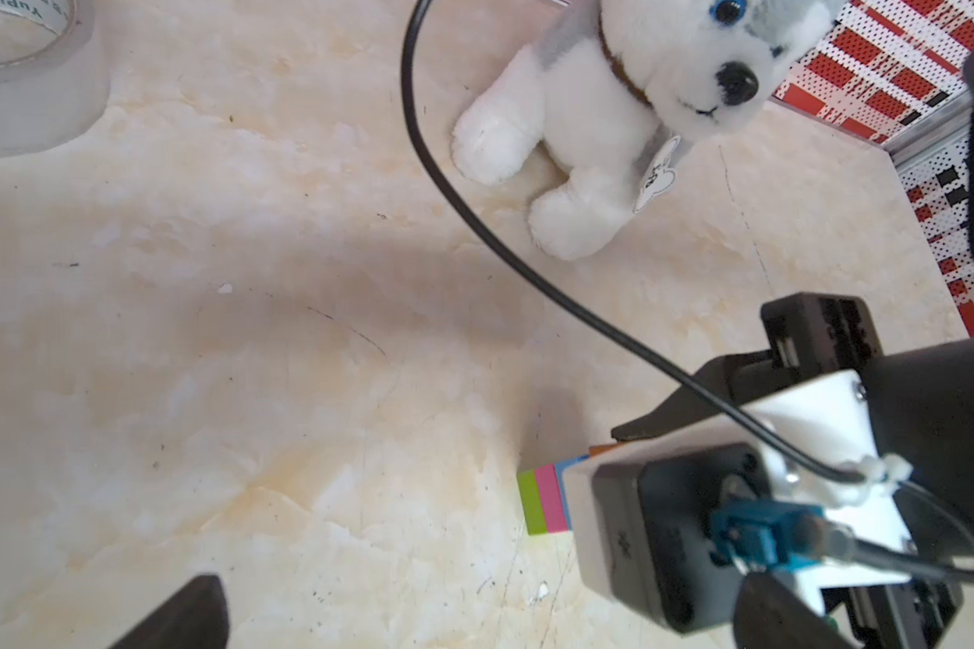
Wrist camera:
1. Should the camera swing left or right to carry the husky plush away from the centre of the view?
left
2. If the goal is to get the husky plush nearer the photo's vertical midline, should I tap its right or left side?
right
